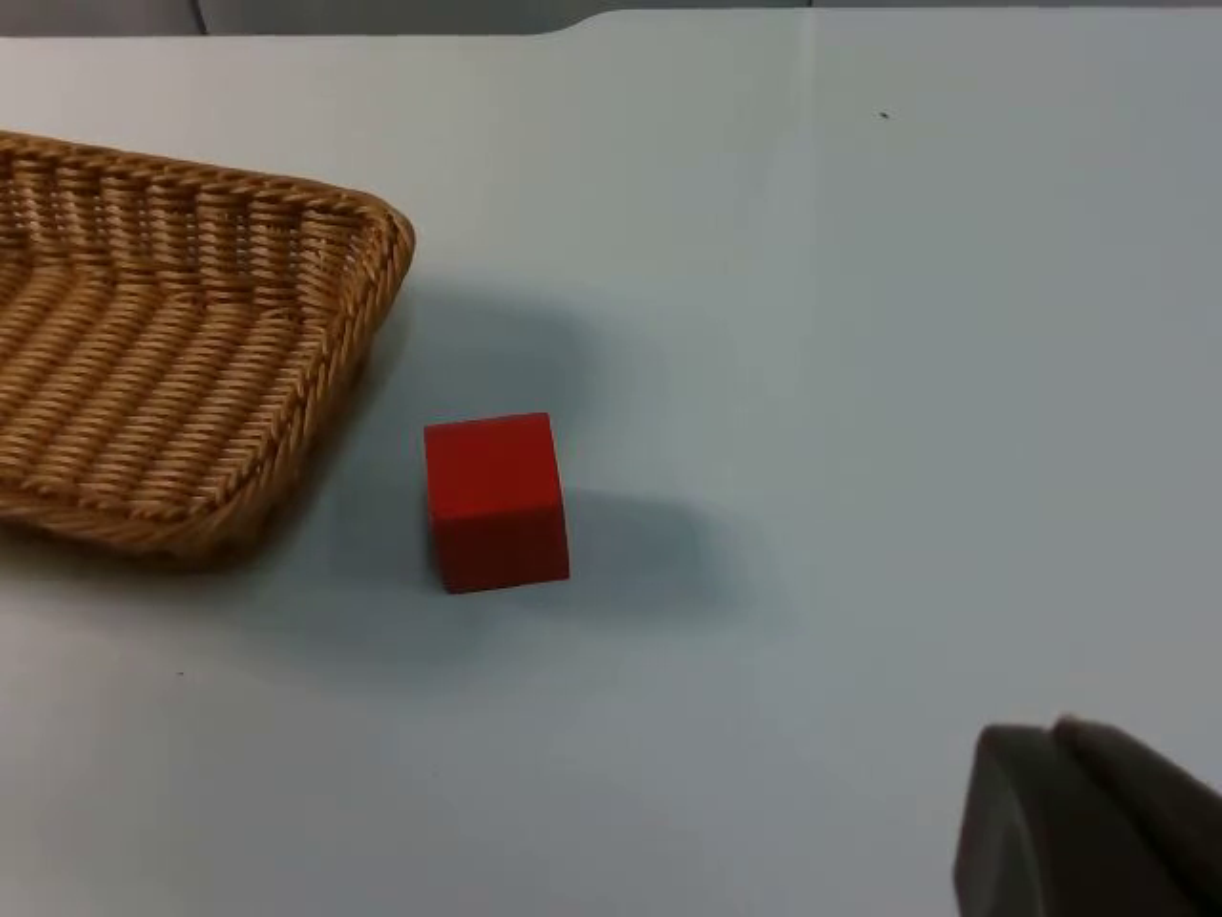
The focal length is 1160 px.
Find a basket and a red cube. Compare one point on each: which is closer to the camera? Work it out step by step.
Basket: at (193, 310), depth ≈ 55.2 cm
Red cube: at (493, 476), depth ≈ 43.4 cm
Depths: 43.4 < 55.2
Closer to the camera: red cube
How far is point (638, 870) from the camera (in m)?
0.386
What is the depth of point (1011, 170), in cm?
62.0
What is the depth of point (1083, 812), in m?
0.098
